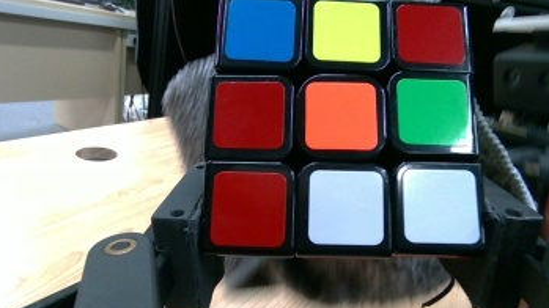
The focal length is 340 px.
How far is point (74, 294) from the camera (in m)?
0.070
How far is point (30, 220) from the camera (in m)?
0.305
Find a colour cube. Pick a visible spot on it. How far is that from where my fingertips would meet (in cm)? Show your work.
Where the fingertips would meet: pixel (321, 198), depth ~ 11.4 cm
Colour cube: pixel (345, 178), depth ~ 7.7 cm
Ahead = object depth - fingertip depth = 7.7 - 11.4 = -3.7 cm
Right of the fingertips ~ 0.2 cm
Down from the fingertips ~ -0.7 cm
Distance = sqrt(ahead**2 + right**2 + down**2) = sqrt((-3.7)**2 + 0.2**2 + (-0.7)**2) = 3.8 cm
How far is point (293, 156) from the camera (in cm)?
8.1
